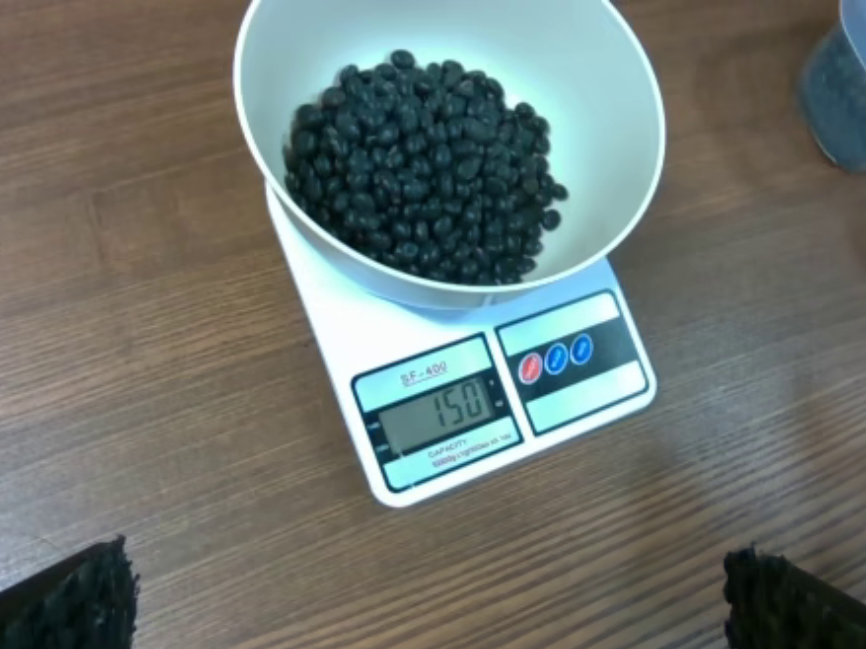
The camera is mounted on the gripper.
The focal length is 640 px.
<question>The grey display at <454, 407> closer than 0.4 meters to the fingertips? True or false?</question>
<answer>true</answer>
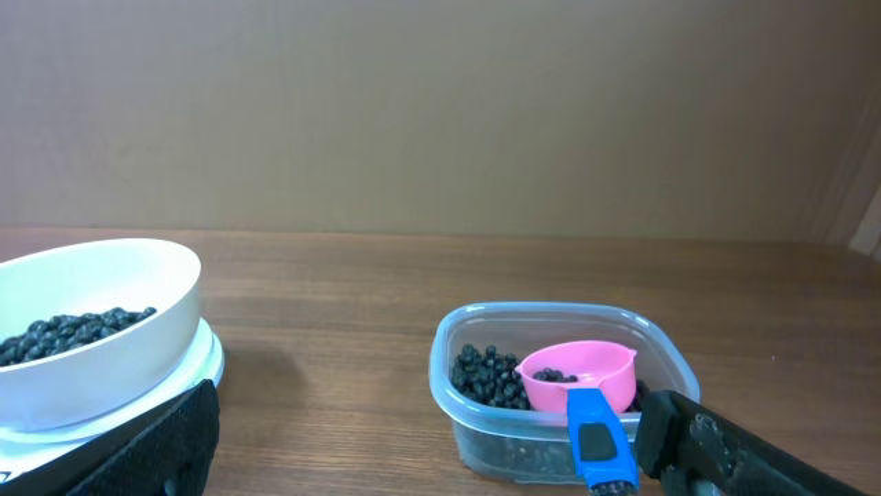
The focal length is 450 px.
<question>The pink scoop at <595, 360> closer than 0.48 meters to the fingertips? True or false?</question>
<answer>true</answer>
